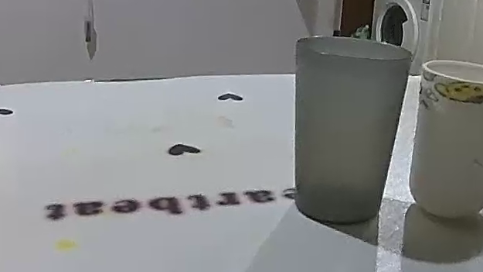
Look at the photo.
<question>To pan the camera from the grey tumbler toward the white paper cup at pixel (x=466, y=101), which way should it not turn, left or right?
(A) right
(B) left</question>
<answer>B</answer>
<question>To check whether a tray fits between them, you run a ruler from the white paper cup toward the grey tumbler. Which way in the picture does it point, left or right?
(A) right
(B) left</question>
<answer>B</answer>
